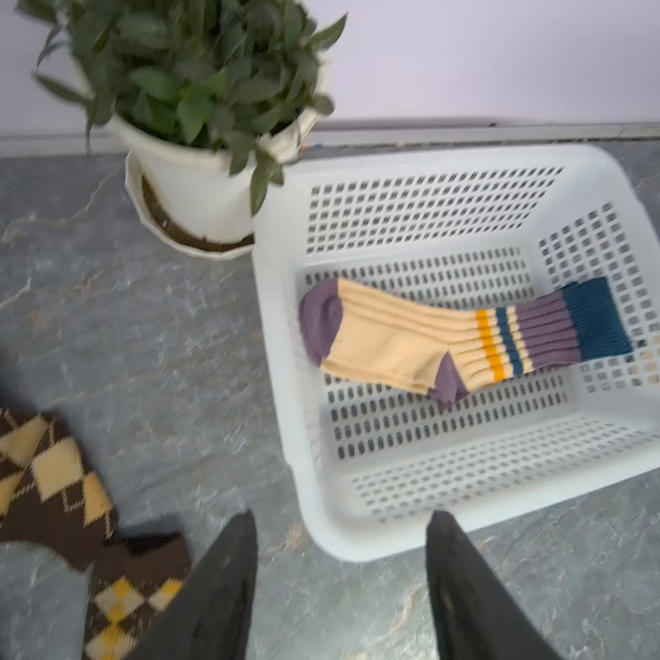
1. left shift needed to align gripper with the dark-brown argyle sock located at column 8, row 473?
Yes.
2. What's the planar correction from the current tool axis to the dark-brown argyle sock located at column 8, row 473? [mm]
Left by 248 millimeters and down by 133 millimeters.
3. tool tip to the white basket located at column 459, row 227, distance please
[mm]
Roughly 363 millimeters.
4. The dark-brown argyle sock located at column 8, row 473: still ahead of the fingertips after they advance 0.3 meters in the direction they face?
No.
